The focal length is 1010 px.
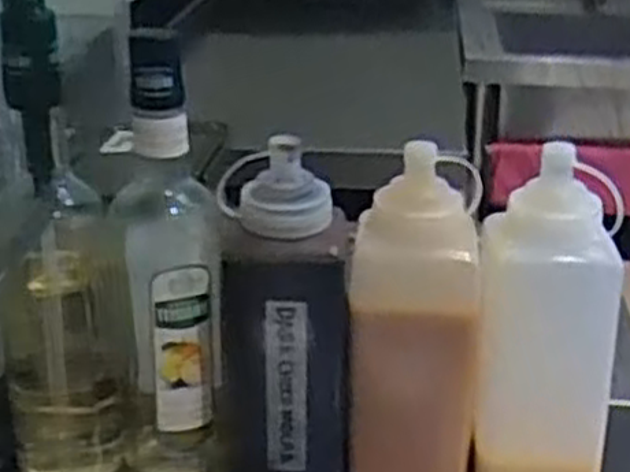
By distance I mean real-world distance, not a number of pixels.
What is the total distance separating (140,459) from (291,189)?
24.5cm

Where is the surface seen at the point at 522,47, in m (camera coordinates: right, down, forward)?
(0.487, -0.444, 2.358)

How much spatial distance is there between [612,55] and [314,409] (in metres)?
2.133

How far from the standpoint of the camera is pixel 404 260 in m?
0.612

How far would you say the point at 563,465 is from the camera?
65.2cm

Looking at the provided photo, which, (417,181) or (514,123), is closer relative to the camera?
(417,181)

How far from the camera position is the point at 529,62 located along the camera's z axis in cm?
230.8

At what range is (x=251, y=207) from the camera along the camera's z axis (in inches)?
24.45

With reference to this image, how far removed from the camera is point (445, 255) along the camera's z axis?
61.7 centimetres

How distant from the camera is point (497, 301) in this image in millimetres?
602

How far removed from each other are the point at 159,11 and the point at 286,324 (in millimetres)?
1751

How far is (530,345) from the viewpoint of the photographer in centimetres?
62.0

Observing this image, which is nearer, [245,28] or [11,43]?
[11,43]

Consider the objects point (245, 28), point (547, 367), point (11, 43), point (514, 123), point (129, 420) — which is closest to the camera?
point (11, 43)

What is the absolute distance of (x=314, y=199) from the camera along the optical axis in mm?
620

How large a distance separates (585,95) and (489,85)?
1.262ft

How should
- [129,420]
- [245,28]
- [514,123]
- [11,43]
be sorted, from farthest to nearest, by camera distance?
[245,28], [514,123], [129,420], [11,43]

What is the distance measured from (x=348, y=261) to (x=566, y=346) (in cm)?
14.5

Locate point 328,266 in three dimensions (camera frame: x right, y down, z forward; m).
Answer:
(0.008, 0.018, 0.613)

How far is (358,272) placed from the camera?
23.75 inches

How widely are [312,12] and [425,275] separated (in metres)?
2.407

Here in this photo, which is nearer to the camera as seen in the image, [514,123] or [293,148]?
[293,148]

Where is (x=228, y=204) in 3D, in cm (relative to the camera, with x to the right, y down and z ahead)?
(-5.5, -2.0, 64.3)
